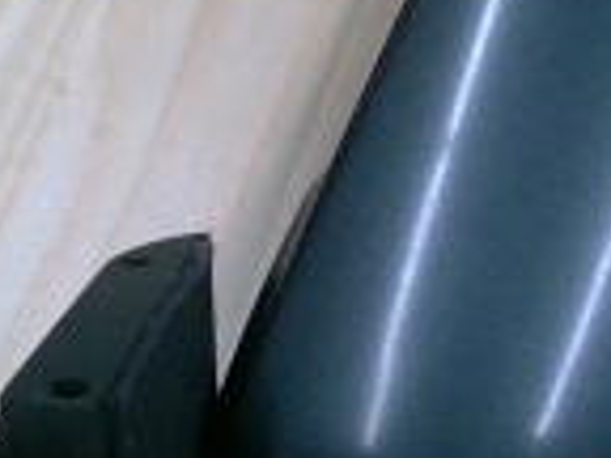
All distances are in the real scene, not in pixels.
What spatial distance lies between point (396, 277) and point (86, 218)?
3.64 inches

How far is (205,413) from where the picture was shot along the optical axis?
0.095 m

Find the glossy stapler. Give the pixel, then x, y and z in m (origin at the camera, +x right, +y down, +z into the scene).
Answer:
[524, 226], at (0.021, 0.000, 0.087)

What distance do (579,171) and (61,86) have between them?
4.68 inches

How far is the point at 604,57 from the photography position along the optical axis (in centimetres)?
9.2

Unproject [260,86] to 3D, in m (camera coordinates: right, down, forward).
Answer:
(-0.008, -0.027, 0.180)

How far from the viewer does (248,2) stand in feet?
0.626

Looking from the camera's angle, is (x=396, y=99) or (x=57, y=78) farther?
(x=57, y=78)

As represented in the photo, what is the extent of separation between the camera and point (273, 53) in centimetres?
18.4

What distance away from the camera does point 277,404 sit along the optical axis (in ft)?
0.283

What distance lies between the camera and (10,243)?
0.165m

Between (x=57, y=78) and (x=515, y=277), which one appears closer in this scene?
(x=515, y=277)

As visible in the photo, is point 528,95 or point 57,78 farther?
point 57,78

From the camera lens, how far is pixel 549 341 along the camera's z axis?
0.083 m

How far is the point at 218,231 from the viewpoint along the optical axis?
0.165 meters

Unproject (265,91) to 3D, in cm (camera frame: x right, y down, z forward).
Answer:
(-0.7, -2.6, 18.0)
